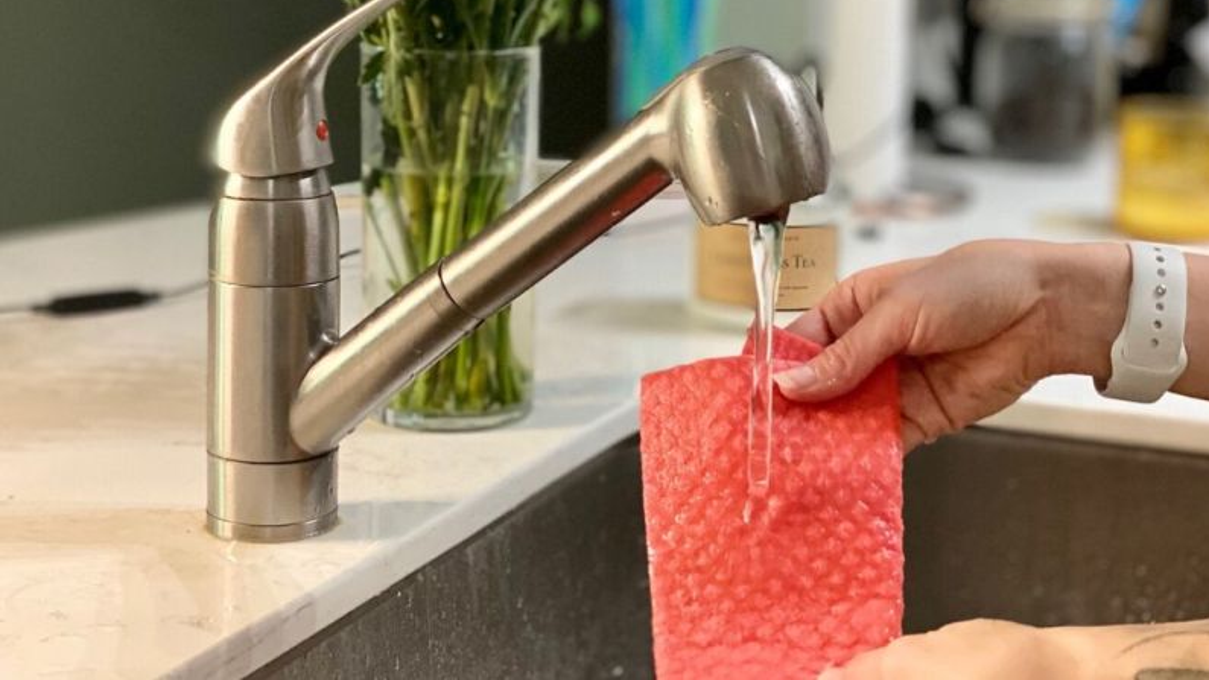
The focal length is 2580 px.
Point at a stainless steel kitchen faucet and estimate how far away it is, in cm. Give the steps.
Position in the image: (367, 364)
Edge pixels: (212, 368), (791, 76)
Apparent span = √((791 − 212)² + (368 − 76)²) = 648 px
True span ≈ 24.6 cm
Distance from the camera = focal length × true span ÷ apparent span = 2580 × 24.6 ÷ 648 = 97.9 cm
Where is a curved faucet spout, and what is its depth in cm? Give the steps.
Position in the image: (669, 140)
Edge pixels: (291, 419), (806, 90)
Apparent span = √((806 − 291)² + (419 − 90)²) = 611 px
True span ≈ 22.2 cm
Distance from the camera = focal length × true span ÷ apparent span = 2580 × 22.2 ÷ 611 = 93.7 cm
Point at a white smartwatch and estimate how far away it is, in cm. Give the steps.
Position in the image: (1150, 327)
Edge pixels: (1136, 402), (1164, 247)
Apparent span = √((1164 − 1136)² + (402 − 247)²) = 158 px
True span ≈ 6.8 cm
Distance from the camera = focal length × true span ÷ apparent span = 2580 × 6.8 ÷ 158 = 111.0 cm
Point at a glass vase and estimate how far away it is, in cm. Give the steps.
Position in the image: (444, 204)
Edge pixels: (438, 52), (463, 429)
Apparent span = √((463 − 438)² + (429 − 52)²) = 378 px
True span ≈ 16.5 cm
Distance from the camera = focal length × true span ÷ apparent span = 2580 × 16.5 ÷ 378 = 112.6 cm
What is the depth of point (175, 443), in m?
1.12
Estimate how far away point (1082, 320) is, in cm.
111.8
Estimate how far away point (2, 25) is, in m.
1.50
